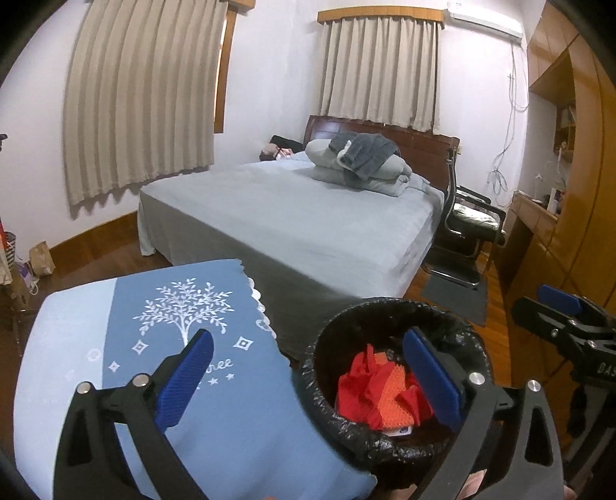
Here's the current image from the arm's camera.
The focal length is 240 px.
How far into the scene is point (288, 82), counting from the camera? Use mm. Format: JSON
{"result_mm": 2507}
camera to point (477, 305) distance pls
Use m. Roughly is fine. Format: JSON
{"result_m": 1.27}
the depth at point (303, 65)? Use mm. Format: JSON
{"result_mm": 2296}
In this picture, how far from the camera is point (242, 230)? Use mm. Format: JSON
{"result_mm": 857}
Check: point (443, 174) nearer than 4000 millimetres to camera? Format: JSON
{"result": true}
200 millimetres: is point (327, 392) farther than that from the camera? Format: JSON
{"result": true}
